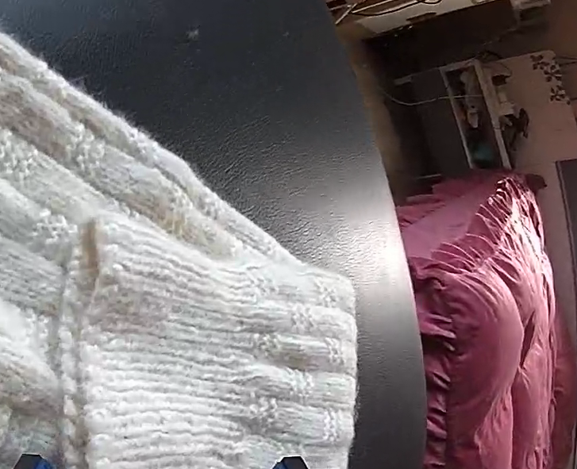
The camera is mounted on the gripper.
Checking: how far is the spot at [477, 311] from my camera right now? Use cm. 67.8 centimetres.
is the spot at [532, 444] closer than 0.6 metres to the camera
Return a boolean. False
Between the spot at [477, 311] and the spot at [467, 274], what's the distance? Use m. 0.064 metres.
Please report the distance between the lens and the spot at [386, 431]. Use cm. 31.4 centimetres.
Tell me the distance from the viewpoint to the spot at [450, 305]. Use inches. 26.5 inches.
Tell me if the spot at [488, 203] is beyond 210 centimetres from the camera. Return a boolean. False
